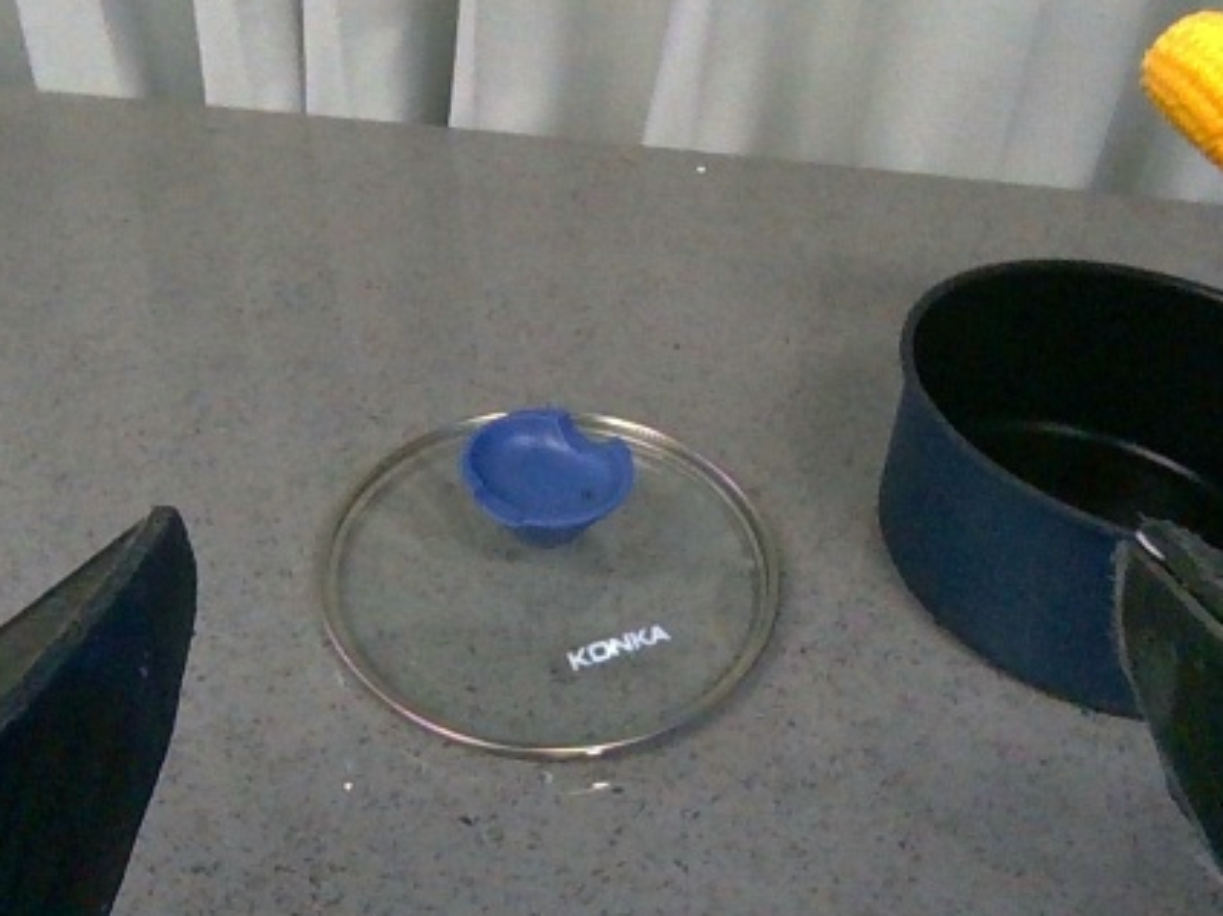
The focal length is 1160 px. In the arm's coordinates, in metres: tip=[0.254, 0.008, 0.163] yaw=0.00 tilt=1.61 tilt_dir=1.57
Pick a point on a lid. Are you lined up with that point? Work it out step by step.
Lid: pixel (550, 585)
Going straight down, the gripper lands: below the image
Gap right in the image: about 0.003 m
Gap up in the image: about 0.248 m
Image right, in the arm's axes = (cos(yaw), sin(yaw)) = (cos(0.00), sin(0.00)) = (1.000, 0.000)
Image up, in the arm's axes = (-sin(yaw), cos(yaw)) = (0.000, 1.000)
Move = gap right * image right + gap up * image up = 0.003 * (1.000, 0.000) + 0.248 * (0.000, 1.000) = (0.003, 0.248) m
Target = tip + move = (0.254, 0.008) + (0.003, 0.248) = (0.257, 0.256) m
Distance to move = sqrt(0.003^2 + 0.248^2) = 0.248 m
Lined up (within 0.02 m)? 0.248 >= 0.02, so no
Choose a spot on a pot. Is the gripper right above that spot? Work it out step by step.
Pot: pixel (1082, 400)
Going straight down, the gripper lands: below the image
Gap right in the image: about 0.226 m
Gap up in the image: about 0.328 m
Image right, in the arm's axes = (cos(yaw), sin(yaw)) = (cos(0.00), sin(0.00)) = (1.000, 0.000)
Image up, in the arm's axes = (-sin(yaw), cos(yaw)) = (0.000, 1.000)
Move = gap right * image right + gap up * image up = 0.226 * (1.000, 0.000) + 0.328 * (0.000, 1.000) = (0.226, 0.328) m
Target = tip + move = (0.254, 0.008) + (0.226, 0.328) = (0.480, 0.336) m
Distance to move = sqrt(0.226^2 + 0.328^2) = 0.398 m
Lined up (within 0.02 m)? 0.398 >= 0.02, so no
